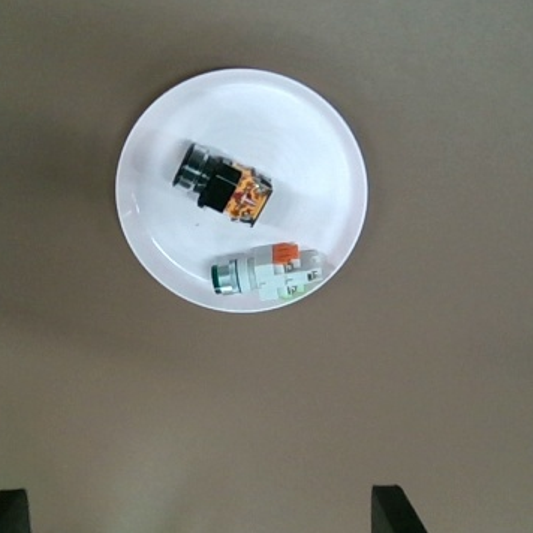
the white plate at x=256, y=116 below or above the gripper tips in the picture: above
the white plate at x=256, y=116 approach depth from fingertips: 26.5 cm
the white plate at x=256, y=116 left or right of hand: right
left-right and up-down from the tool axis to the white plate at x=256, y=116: 2.6 cm right, 15.1 cm up
